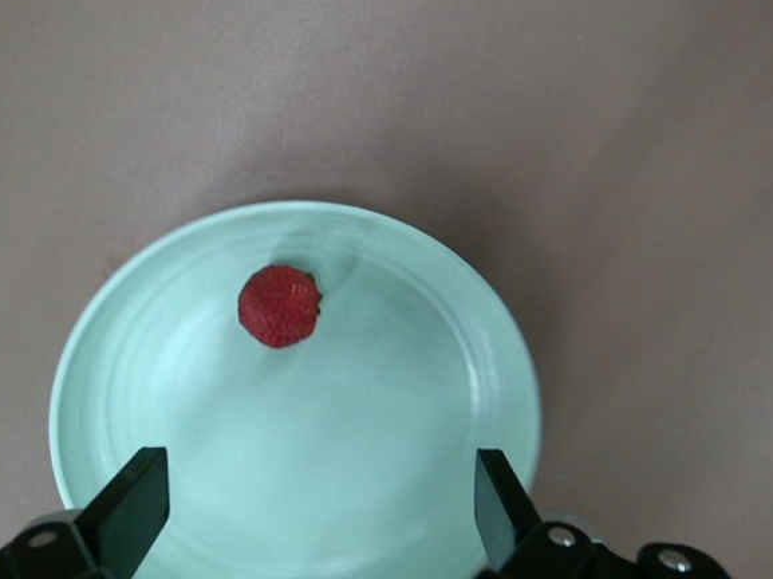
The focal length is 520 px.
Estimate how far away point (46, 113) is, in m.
0.21
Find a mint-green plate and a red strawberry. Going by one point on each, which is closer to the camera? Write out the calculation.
Mint-green plate: at (320, 452), depth ≈ 23.5 cm
Red strawberry: at (279, 298), depth ≈ 20.1 cm
Comparison: 20.1 < 23.5
Answer: red strawberry
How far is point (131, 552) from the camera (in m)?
0.13
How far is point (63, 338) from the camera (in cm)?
22.4
